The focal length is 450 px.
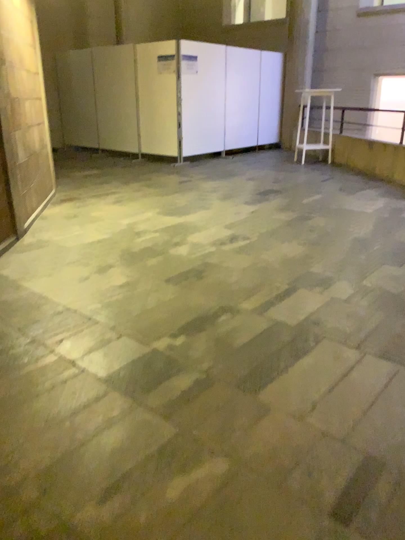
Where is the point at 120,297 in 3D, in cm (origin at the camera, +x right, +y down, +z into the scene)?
(-46, 19, 251)

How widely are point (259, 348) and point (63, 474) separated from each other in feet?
3.26

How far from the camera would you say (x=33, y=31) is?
4.59 m

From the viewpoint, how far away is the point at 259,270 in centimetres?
293

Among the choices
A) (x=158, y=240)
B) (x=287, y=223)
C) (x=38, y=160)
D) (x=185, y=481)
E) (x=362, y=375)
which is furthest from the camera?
(x=38, y=160)

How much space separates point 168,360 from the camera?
1.93 meters

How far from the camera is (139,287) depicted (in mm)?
2652

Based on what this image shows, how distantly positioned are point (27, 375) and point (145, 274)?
45.0 inches

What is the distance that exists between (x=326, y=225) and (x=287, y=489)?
2.93m

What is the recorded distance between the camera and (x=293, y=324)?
88.3 inches

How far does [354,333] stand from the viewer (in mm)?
2154

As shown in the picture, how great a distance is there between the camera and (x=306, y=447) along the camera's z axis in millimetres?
1454

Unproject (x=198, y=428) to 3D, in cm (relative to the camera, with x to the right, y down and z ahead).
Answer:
(-1, 56, 153)

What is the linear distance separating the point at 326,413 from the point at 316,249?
1.89 m

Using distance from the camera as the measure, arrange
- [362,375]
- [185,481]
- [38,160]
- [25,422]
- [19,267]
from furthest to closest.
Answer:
[38,160]
[19,267]
[362,375]
[25,422]
[185,481]

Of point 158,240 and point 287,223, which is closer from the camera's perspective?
point 158,240

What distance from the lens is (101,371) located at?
1.85 m

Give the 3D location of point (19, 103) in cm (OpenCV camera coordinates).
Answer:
(-152, -133, 372)

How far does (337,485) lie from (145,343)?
1036mm

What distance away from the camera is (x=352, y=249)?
333 centimetres

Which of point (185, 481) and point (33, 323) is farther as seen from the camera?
point (33, 323)

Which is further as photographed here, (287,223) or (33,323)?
(287,223)

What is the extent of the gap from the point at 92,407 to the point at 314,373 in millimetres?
888
